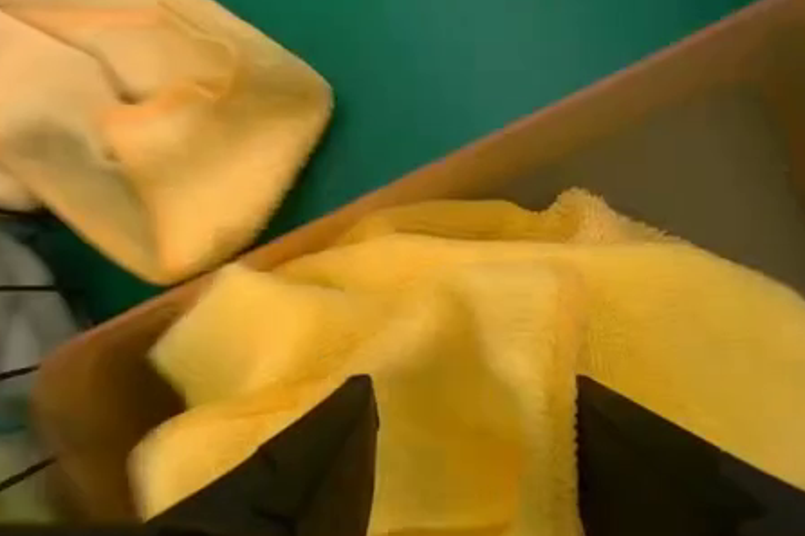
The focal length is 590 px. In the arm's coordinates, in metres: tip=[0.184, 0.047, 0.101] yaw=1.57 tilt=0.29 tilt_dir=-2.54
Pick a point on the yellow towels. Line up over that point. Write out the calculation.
Yellow towels: at (562, 345)
Where the gripper would land: (471, 404)
Offset right in the image: about 0.017 m
Offset up in the image: about 0.011 m
Image right, in the arm's axes = (cos(yaw), sin(yaw)) = (cos(1.57), sin(1.57)) = (0.001, 1.000)
Image up, in the arm's axes = (-sin(yaw), cos(yaw)) = (-1.000, 0.001)
Move = offset right * image right + offset up * image up = 0.017 * (0.001, 1.000) + 0.011 * (-1.000, 0.001) = (-0.011, 0.017) m
Target = tip + move = (0.184, 0.047) + (-0.011, 0.017) = (0.173, 0.064) m
Distance to move = sqrt((-0.011)^2 + 0.017^2) = 0.02025 m
Already lined up (within 0.02 m)? 0.02025 >= 0.02, so no
